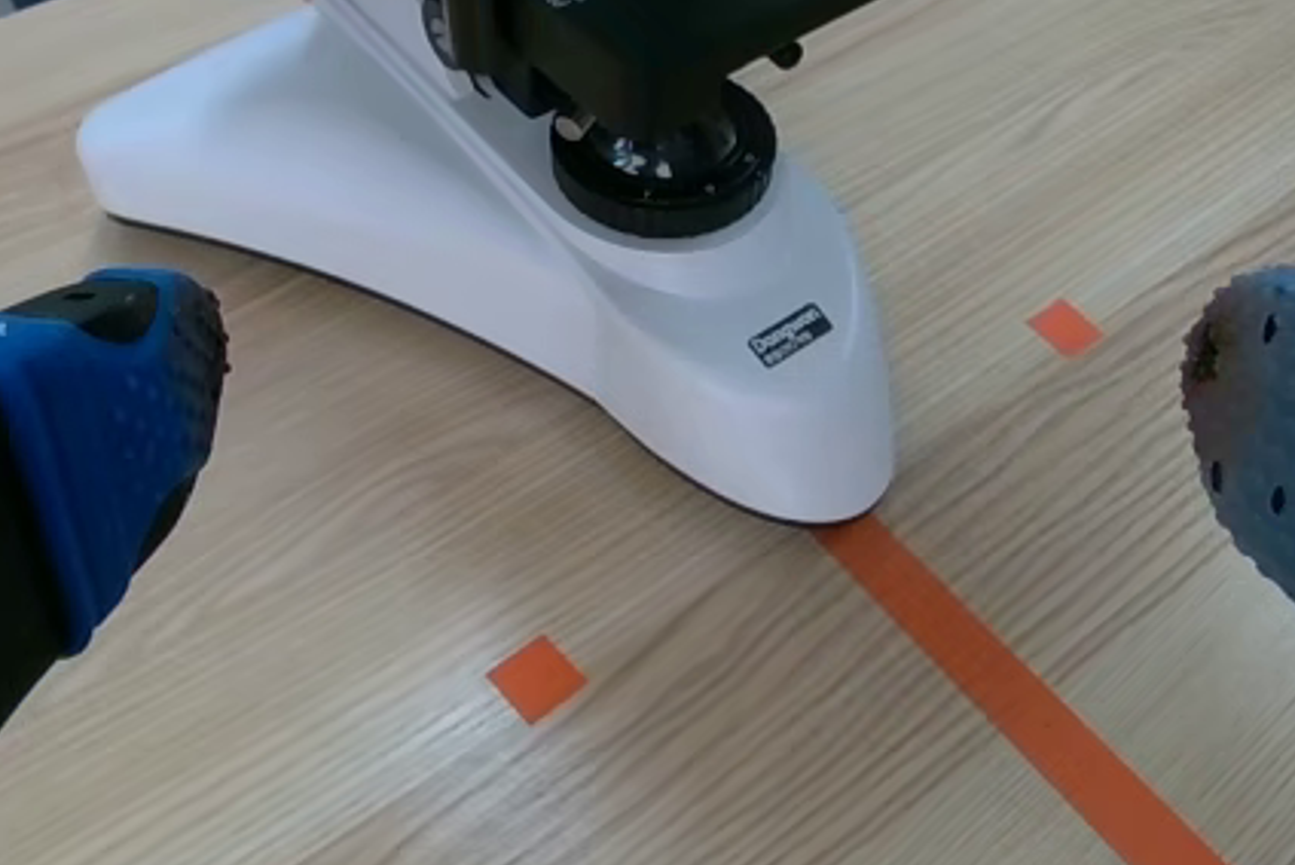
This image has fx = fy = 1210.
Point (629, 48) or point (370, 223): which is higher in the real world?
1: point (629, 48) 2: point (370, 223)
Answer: 1
